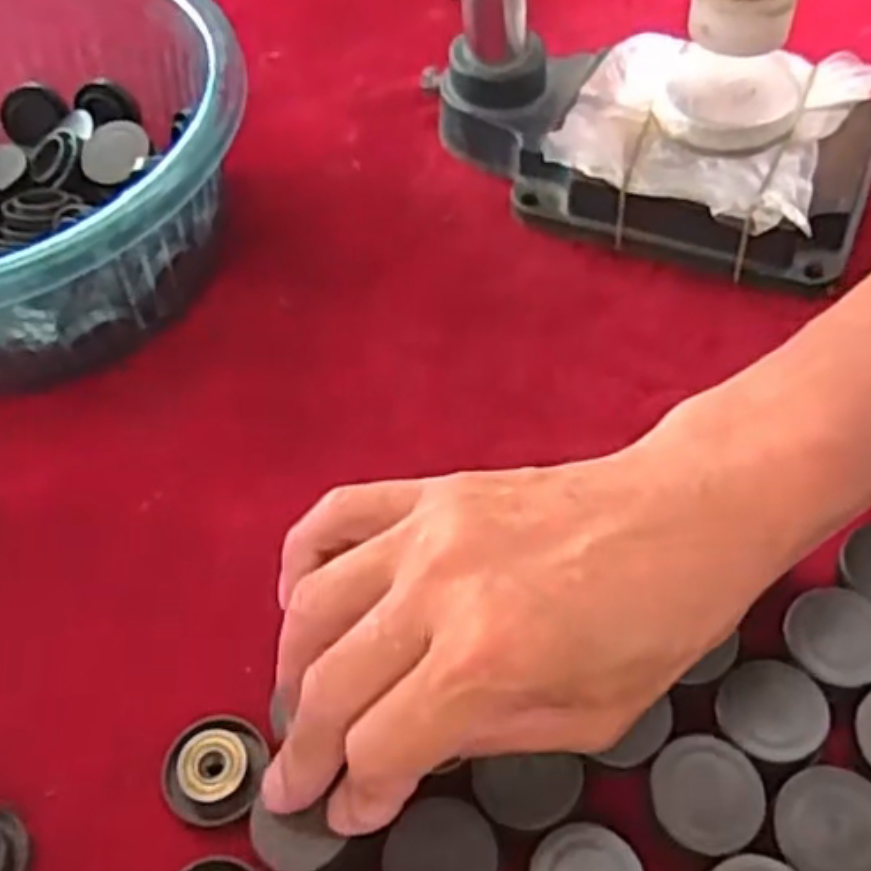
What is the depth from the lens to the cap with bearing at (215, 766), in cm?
32.1
